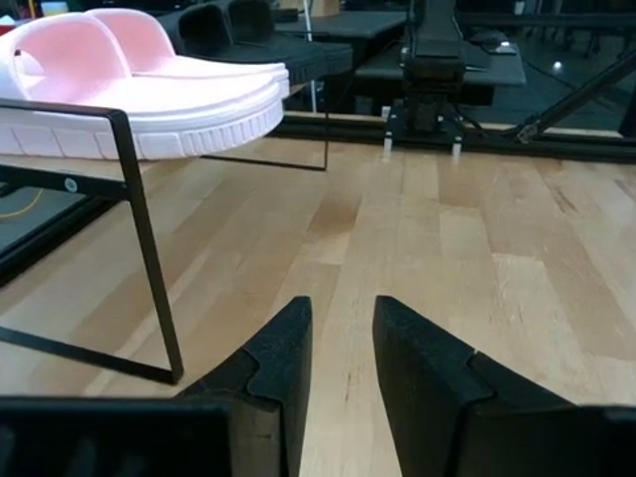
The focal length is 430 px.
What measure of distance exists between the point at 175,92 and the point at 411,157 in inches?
18.90

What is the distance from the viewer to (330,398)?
280 mm

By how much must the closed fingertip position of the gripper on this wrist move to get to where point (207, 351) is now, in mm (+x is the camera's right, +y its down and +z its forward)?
(-88, 63, 203)

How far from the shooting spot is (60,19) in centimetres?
24.8

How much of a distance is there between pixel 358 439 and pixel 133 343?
181 mm

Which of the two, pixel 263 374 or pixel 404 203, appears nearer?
pixel 263 374

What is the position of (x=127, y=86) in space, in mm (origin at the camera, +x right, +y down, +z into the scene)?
(-126, -100, 279)

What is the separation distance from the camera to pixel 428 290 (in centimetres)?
38.2

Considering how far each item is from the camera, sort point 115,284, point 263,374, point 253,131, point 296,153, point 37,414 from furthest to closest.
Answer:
1. point 296,153
2. point 115,284
3. point 253,131
4. point 263,374
5. point 37,414

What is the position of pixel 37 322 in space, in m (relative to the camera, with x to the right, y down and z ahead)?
(-0.227, 0.068, 0.337)

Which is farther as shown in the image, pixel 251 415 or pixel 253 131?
pixel 253 131

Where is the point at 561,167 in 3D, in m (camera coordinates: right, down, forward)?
(0.354, -0.103, 0.636)

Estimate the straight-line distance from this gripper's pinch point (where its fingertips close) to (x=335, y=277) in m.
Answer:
0.29

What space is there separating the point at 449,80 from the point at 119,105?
52.8cm

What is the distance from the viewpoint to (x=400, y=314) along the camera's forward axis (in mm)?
93

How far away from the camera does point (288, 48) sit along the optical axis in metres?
0.41

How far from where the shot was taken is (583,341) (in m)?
0.33

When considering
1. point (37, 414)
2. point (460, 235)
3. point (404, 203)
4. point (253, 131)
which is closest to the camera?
point (37, 414)

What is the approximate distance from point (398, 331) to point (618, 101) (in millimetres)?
774

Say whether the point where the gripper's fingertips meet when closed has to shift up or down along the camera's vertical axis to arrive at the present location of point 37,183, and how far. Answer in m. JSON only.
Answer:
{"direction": "up", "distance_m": 0.049}

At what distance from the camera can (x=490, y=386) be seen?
6.3 cm

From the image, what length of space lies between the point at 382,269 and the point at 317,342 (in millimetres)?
114

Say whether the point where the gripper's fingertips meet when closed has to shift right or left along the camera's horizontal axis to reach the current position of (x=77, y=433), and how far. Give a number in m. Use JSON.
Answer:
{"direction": "left", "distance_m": 0.026}

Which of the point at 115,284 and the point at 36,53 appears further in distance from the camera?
the point at 115,284

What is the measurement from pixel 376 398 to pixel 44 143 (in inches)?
9.69

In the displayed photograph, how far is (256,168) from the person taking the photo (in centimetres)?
62.7

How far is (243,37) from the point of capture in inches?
17.90
